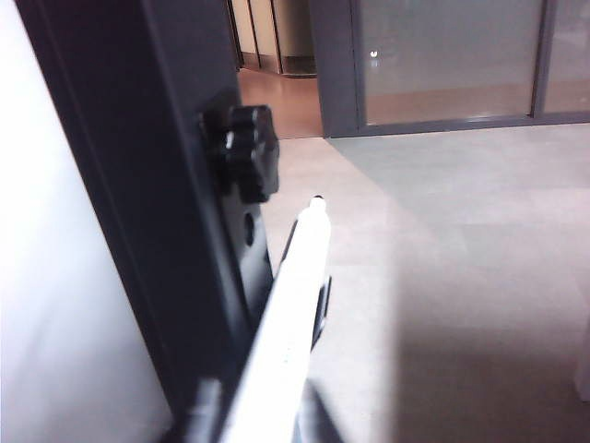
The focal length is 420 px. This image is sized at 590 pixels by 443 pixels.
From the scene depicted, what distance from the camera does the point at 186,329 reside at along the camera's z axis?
11.2 centimetres

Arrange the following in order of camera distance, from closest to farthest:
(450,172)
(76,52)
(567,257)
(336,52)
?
1. (76,52)
2. (567,257)
3. (450,172)
4. (336,52)

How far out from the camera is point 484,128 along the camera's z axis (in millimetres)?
2621

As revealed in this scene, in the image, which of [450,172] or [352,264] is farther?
[450,172]

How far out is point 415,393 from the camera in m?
1.095

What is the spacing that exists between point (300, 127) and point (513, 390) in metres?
2.100

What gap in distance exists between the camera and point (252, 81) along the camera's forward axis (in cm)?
364.5

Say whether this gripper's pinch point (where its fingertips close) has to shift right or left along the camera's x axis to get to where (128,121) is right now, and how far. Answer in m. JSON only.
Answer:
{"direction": "left", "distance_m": 0.025}

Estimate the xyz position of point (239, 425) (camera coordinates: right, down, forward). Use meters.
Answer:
(-0.012, 0.041, 0.085)

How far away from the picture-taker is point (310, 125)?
2.819 meters

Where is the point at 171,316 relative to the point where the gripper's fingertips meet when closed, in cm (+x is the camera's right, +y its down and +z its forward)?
(-2.5, -1.2, 1.5)

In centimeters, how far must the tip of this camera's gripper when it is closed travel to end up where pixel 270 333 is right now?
1.3

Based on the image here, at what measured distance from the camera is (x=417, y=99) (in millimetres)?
2518

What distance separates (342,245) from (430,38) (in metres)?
1.411

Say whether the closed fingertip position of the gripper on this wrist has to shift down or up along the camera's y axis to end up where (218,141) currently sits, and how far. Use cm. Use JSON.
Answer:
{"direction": "up", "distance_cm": 5.4}

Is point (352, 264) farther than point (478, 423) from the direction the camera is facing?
Yes

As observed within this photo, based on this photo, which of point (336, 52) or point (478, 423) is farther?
point (336, 52)

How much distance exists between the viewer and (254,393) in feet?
0.297

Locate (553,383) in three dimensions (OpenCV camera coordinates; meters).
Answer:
(0.658, 0.423, 1.091)

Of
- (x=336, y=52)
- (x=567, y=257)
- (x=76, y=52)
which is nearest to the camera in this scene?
(x=76, y=52)

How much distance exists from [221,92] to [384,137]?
2.718m

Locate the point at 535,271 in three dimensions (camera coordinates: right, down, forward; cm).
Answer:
(82.3, 18.0, 147.7)

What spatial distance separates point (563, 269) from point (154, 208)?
5.534ft

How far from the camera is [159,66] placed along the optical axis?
0.078 metres

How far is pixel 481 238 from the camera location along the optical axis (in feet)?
5.467

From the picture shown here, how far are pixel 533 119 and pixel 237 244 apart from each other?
9.432 feet

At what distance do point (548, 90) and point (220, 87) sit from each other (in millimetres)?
2842
